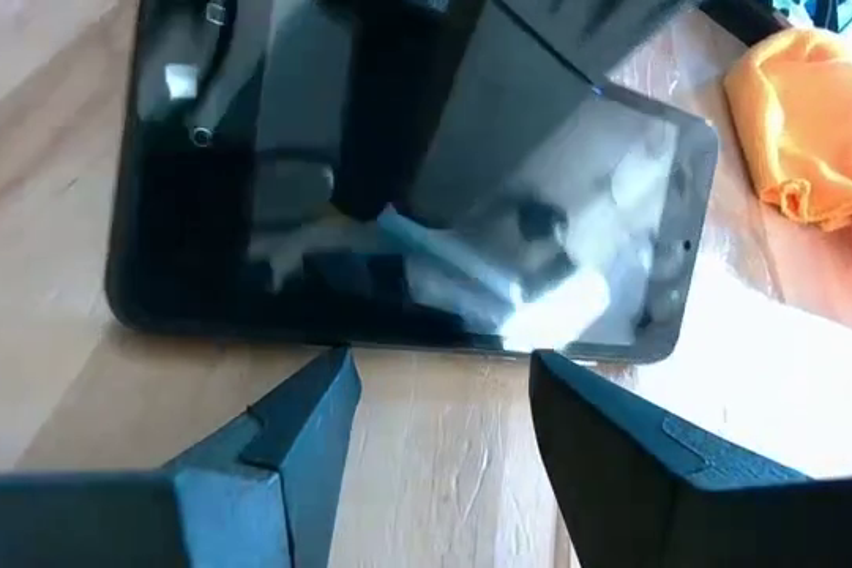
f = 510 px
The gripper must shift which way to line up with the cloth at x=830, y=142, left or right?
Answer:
Right
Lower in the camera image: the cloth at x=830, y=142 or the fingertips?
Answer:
The fingertips
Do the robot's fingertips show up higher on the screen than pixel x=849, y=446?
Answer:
Yes
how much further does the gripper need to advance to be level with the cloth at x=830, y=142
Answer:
Roughly 0.189 m
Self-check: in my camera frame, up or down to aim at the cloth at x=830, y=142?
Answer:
Up
